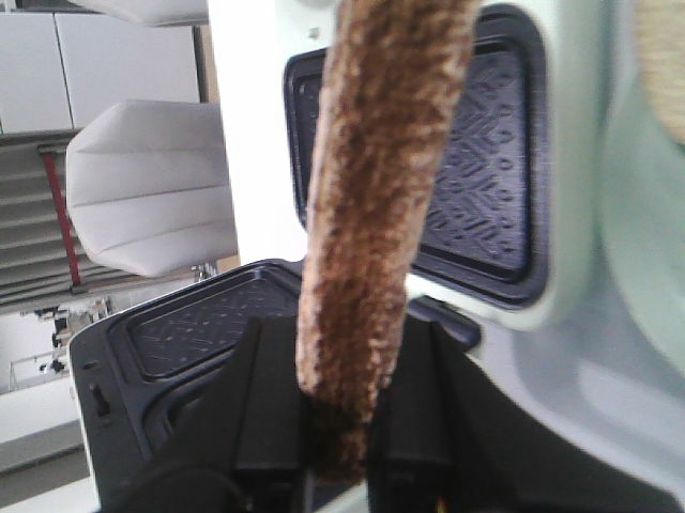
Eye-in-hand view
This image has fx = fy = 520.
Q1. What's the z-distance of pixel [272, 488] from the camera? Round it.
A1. 0.07 m.

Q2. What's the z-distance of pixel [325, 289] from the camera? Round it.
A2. 0.08 m.

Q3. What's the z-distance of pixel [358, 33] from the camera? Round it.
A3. 0.07 m.

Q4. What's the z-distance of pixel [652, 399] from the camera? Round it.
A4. 0.26 m.

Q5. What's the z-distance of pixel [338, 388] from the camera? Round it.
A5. 0.09 m.

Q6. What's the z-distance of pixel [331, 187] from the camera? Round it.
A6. 0.07 m.

